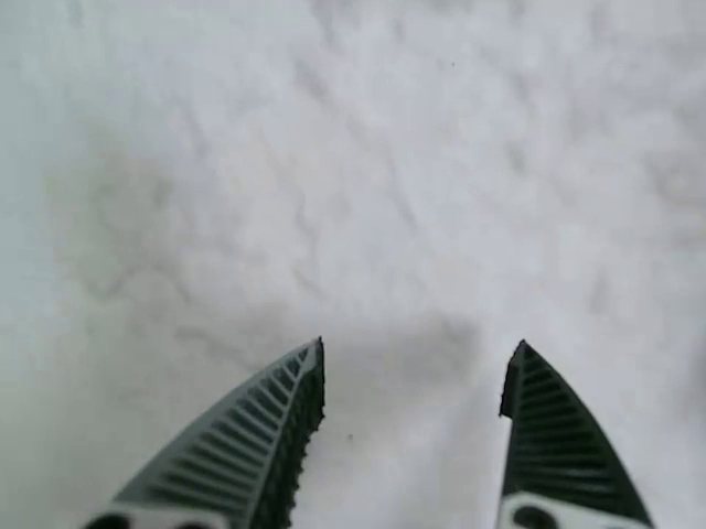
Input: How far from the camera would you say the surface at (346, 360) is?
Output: I'd estimate 135 mm.
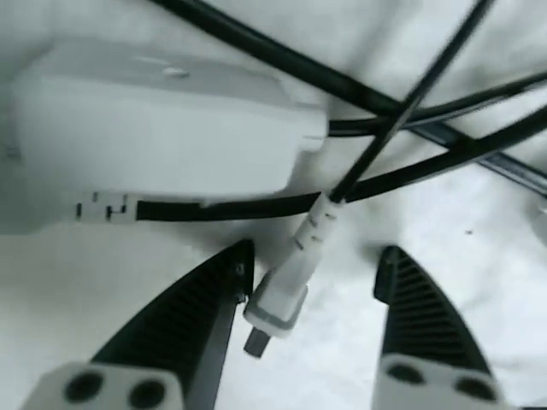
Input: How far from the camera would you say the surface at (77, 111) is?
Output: I'd estimate 72 mm.
